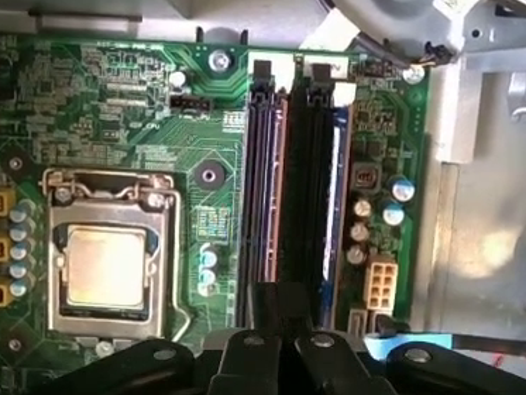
Pushing the square metal CPU socket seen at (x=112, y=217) rightward: does that bring it nearer the image centre? Yes.
Is the square metal CPU socket neither right of the centre nor in the exact middle of the photo? Yes.
